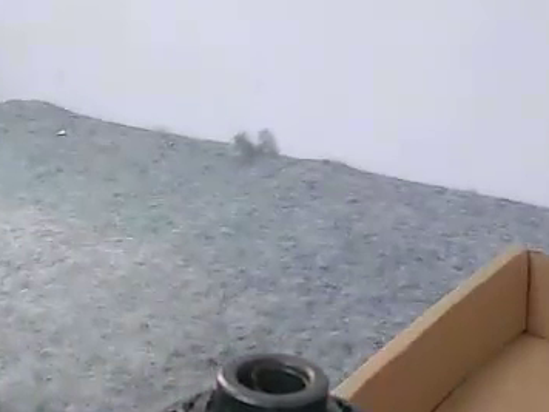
1. Is the small dark tuft at (250, 147) out past 52 inches from the camera? Write 1 for yes and 0 for no.
0
2. Can you tell how far the point at (319, 128) is from the camera?
about 19.6 inches
3. Checking: how far is the point at (406, 40) from my camera right now?
about 17.4 inches
